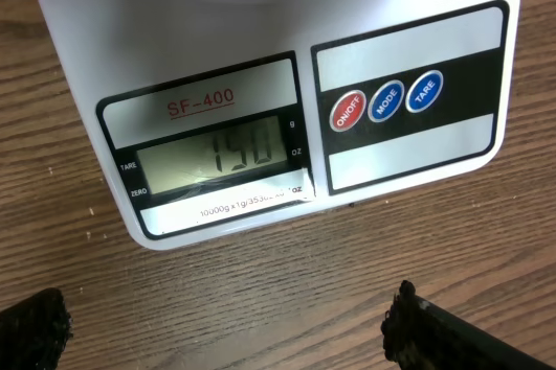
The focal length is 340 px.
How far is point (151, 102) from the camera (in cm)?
11.2
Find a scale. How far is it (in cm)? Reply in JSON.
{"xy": [109, 63], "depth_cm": 10.7}
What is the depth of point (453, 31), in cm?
11.4
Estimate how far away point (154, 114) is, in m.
0.114
